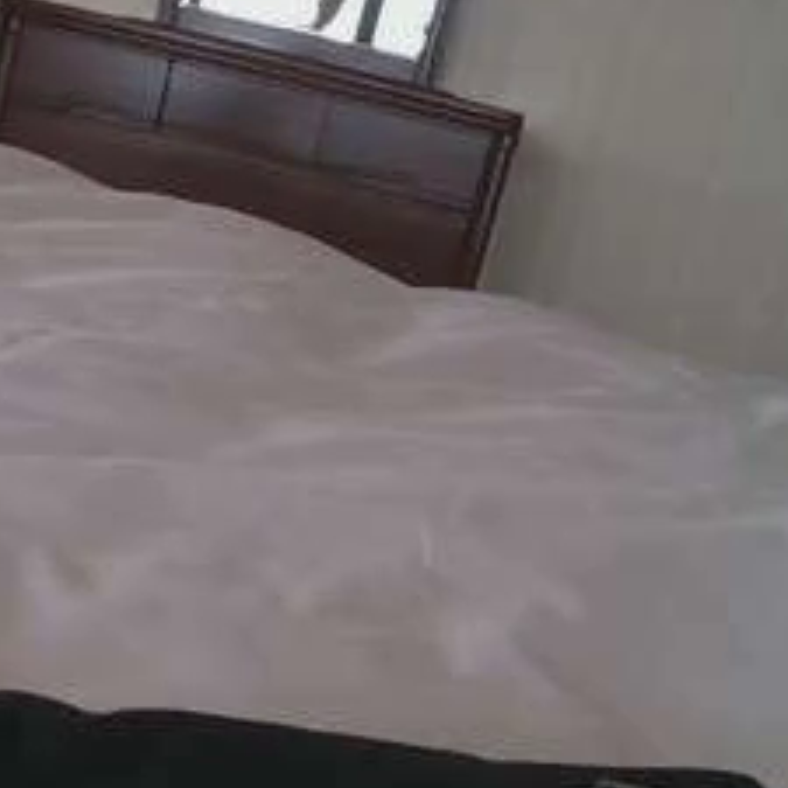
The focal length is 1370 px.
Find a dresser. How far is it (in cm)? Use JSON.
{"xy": [376, 166], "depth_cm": 290.4}
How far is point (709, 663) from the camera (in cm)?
42.4
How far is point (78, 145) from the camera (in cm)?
301.1
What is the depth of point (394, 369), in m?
0.786
